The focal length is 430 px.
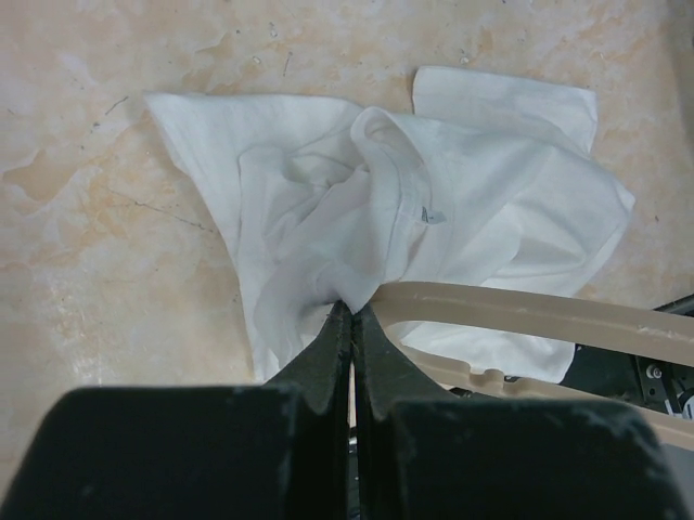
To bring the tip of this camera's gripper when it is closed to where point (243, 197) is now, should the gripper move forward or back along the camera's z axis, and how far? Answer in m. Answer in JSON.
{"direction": "forward", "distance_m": 0.144}

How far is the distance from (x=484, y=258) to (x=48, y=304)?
0.961 ft

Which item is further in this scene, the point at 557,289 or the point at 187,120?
the point at 557,289

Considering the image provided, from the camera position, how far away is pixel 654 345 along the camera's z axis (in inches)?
4.60

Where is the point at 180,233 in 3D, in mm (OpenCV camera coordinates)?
(-124, -20, 304)

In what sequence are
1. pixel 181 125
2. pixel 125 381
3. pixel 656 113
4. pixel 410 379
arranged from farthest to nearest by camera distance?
pixel 656 113 > pixel 125 381 > pixel 181 125 > pixel 410 379

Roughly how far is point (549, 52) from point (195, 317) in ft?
1.213

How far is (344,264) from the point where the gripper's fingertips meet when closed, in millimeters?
19

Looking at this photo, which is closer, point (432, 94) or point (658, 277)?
point (432, 94)

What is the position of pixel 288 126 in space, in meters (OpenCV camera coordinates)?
(-0.047, -0.100, 0.314)

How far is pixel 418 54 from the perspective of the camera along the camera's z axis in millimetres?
339

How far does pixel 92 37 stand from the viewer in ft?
0.929

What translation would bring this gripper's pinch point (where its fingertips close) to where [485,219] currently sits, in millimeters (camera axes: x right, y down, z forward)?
(80, -44, 109)

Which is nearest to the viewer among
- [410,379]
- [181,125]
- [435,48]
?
[410,379]

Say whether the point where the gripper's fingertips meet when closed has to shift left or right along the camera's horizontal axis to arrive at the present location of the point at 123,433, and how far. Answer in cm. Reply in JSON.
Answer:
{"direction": "left", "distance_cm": 1.8}

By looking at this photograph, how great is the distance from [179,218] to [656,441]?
0.312 meters

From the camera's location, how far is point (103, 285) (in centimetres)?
29.4

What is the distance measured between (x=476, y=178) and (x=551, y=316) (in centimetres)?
15.1

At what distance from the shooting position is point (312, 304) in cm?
15.4

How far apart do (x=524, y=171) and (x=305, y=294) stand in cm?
19.4

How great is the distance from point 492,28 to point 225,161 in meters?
0.251

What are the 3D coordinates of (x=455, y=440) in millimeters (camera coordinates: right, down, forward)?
(8, 13, 31)

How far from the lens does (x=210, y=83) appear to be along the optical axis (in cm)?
30.3

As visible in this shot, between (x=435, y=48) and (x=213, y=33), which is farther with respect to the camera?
(x=435, y=48)

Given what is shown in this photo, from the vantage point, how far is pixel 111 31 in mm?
285

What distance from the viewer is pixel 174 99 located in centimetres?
25.7

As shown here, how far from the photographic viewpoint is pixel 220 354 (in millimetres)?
315
